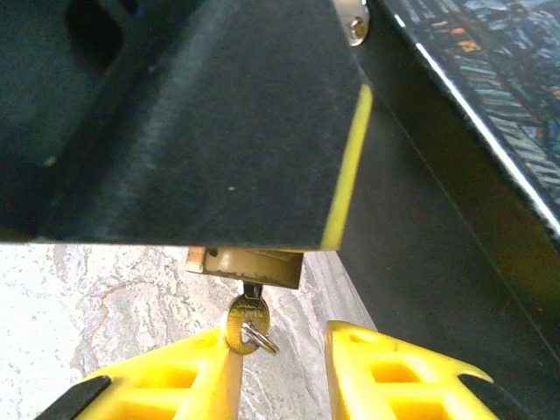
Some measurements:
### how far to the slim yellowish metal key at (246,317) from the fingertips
about 0.8 in

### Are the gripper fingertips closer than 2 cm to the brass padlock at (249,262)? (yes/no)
no

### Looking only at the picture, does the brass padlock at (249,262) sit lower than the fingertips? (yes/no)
no

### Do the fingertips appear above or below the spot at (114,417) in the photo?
above

